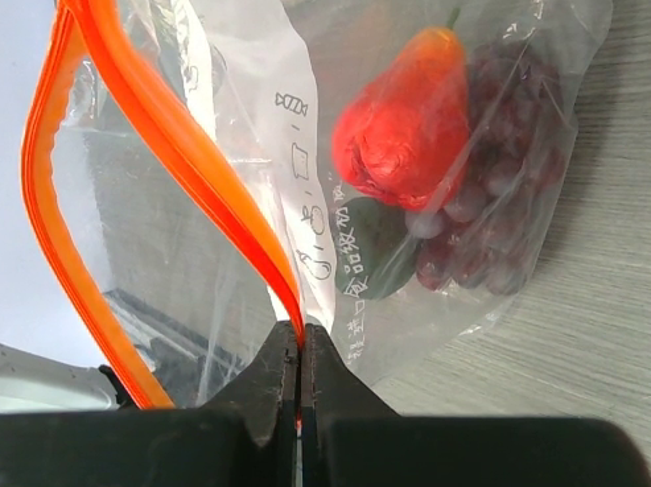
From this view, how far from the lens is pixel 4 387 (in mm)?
452

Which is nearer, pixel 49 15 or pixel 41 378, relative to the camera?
pixel 41 378

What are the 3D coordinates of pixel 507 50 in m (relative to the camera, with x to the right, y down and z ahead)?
(0.080, -0.085, 0.233)

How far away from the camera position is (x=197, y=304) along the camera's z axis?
64.7 cm

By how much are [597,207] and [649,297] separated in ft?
0.17

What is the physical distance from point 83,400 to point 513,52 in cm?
52.3

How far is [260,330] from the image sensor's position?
551 mm

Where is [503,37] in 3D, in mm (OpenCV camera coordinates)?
(79, -91, 235)

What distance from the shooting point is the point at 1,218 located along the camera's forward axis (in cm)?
78.4

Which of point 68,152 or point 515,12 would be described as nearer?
point 515,12

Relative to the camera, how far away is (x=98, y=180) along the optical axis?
79.3cm

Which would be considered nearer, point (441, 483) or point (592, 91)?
point (441, 483)

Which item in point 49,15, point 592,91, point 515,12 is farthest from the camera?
point 49,15

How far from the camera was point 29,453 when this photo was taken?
1.27 inches

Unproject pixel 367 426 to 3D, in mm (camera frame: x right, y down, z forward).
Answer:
(3, 13, 35)

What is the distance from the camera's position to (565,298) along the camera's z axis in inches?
11.65

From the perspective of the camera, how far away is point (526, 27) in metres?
0.24

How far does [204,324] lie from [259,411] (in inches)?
23.28

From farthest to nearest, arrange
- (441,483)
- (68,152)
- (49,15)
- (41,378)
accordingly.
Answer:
(68,152)
(49,15)
(41,378)
(441,483)

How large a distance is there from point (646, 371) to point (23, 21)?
0.87 meters

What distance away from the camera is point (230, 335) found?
0.60 m

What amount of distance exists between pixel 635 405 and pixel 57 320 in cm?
87.0

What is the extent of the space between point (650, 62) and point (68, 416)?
0.28 m
